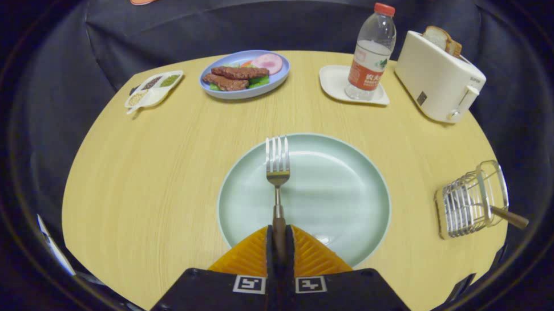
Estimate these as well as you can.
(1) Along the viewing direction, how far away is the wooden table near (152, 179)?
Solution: 248 millimeters.
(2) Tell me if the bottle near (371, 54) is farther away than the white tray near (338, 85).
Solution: No.
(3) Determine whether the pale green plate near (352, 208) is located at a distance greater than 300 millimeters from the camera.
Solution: No.
